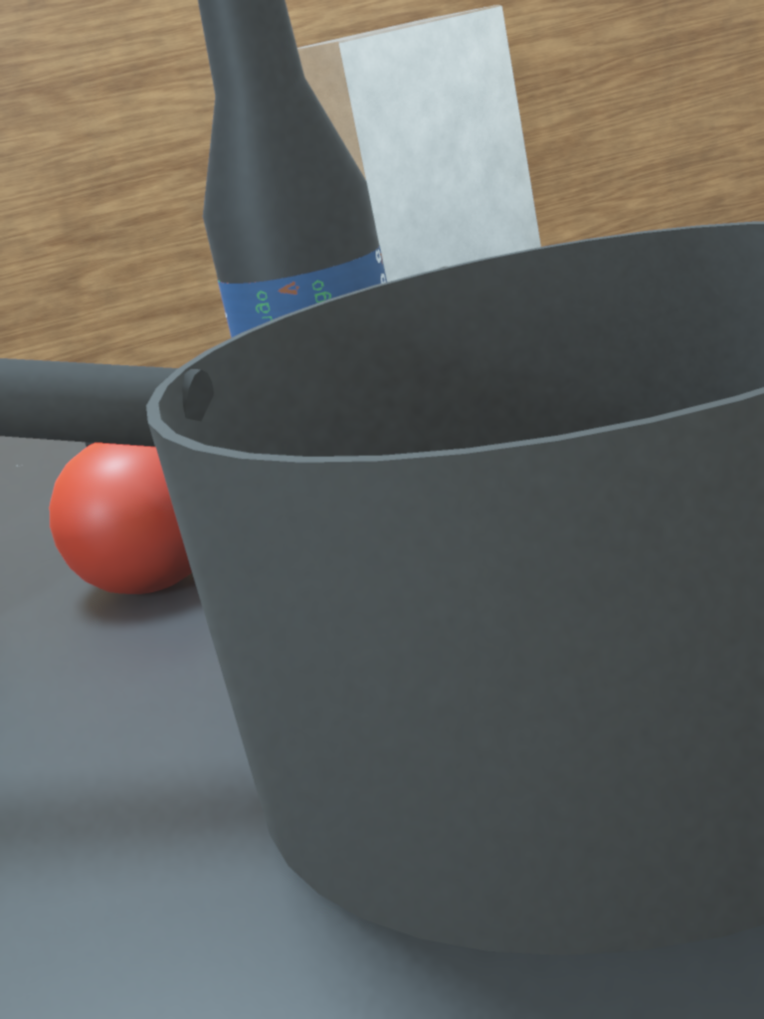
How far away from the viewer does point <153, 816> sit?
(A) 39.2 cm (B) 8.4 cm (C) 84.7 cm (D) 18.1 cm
(A) 39.2 cm
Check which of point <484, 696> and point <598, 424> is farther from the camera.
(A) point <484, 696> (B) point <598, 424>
(B) point <598, 424>
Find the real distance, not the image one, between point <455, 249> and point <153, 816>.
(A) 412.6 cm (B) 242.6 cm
(B) 242.6 cm
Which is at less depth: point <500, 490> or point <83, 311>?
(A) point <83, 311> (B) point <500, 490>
(B) point <500, 490>
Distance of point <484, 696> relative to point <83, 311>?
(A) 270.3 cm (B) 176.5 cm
(A) 270.3 cm
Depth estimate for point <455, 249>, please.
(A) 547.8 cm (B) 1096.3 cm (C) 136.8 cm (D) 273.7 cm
(D) 273.7 cm
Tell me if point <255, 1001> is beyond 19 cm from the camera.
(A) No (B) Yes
(B) Yes
